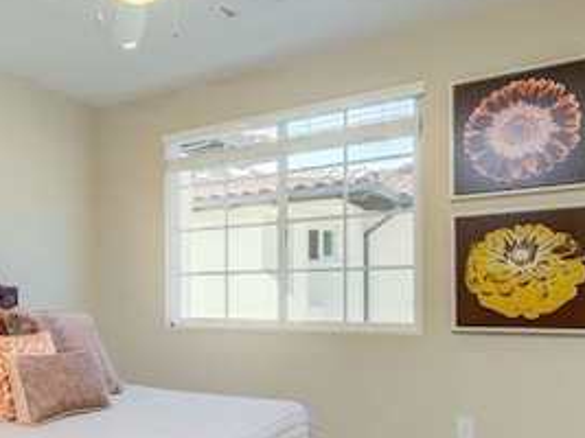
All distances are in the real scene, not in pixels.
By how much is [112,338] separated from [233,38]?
2340mm

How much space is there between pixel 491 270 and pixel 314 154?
1262 millimetres

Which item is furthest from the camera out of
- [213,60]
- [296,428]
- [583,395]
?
[213,60]

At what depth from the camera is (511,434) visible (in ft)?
11.3

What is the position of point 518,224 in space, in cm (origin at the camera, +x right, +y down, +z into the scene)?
(111, 6, 355)

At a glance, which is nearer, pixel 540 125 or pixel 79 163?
pixel 540 125

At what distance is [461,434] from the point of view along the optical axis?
3.54 m

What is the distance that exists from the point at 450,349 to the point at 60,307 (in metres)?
2.61

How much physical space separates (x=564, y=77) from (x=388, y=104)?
843 millimetres

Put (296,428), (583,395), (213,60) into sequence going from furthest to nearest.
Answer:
(213,60) → (583,395) → (296,428)

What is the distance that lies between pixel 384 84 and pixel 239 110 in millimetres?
941

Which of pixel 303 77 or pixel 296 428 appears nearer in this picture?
pixel 296 428

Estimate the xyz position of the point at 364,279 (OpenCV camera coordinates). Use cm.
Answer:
(40, 39, 389)

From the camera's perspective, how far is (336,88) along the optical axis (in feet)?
13.2

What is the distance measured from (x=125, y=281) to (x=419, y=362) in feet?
7.17

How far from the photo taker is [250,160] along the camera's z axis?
4241 mm

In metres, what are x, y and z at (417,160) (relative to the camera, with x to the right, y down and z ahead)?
(0.66, -0.30, 3.82)

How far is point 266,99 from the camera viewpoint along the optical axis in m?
4.20

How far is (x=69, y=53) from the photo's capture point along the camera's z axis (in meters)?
3.69

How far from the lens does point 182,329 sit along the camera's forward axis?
14.0ft

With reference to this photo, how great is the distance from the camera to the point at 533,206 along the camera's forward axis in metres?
3.55

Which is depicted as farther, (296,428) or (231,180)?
(231,180)

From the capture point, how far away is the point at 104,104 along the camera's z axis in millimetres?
4672
